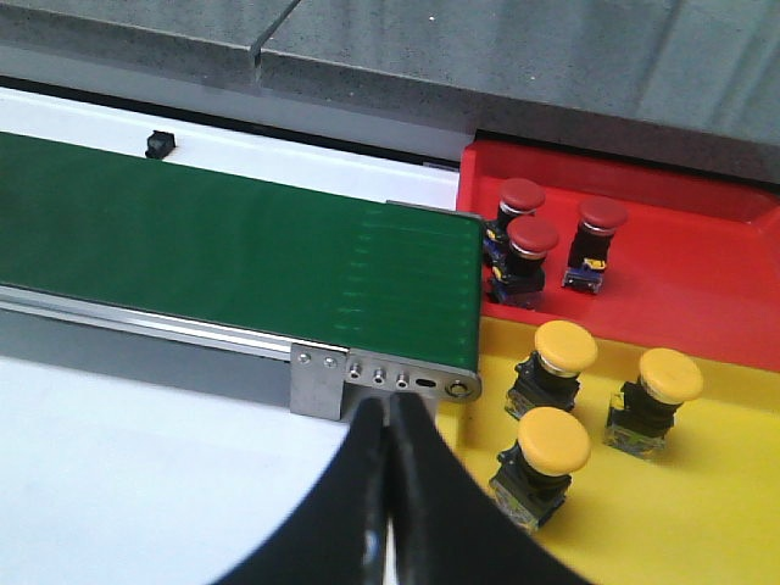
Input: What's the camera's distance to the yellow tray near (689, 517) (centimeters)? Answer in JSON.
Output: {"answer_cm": 36.9}
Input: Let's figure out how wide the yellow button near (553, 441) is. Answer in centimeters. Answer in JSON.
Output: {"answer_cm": 3.6}
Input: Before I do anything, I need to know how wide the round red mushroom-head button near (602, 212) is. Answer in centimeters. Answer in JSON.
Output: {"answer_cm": 3.5}
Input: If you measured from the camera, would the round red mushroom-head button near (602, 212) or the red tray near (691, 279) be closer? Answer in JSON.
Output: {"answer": "round red mushroom-head button"}
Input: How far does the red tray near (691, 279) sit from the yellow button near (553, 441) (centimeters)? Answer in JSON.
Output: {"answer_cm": 30.6}
